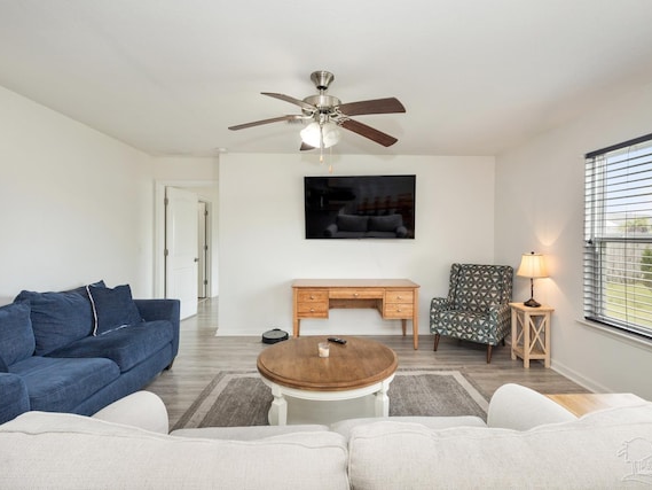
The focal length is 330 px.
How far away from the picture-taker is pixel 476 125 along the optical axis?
10.4 feet

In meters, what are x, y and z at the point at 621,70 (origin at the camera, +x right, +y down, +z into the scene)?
(1.90, -1.12, 2.07)

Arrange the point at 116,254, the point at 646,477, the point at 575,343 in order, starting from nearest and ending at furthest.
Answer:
the point at 646,477, the point at 575,343, the point at 116,254

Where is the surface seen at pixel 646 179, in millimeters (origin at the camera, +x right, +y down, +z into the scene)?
(2278, -463, 2274)

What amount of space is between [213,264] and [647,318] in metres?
6.79

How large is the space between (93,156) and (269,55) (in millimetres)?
2586

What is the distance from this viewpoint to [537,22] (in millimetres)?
1642

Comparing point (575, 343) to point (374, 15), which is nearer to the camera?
point (374, 15)

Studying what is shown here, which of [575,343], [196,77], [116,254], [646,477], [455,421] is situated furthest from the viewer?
[116,254]

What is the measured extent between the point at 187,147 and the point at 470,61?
10.9ft

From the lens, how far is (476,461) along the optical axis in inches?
25.0

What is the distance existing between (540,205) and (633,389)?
1.80 metres

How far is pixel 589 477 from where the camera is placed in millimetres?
612

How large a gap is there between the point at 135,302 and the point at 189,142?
6.13 ft

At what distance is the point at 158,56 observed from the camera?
2.06m

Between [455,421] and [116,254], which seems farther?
[116,254]

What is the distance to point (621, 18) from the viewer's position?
159 centimetres

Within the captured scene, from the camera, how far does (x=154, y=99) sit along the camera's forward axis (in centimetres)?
270

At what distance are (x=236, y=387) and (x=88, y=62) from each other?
2.56 m

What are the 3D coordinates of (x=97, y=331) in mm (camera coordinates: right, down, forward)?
(-1875, 709, 2810)

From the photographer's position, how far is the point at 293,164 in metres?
4.38

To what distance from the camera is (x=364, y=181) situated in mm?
4207

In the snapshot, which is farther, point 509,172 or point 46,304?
point 509,172
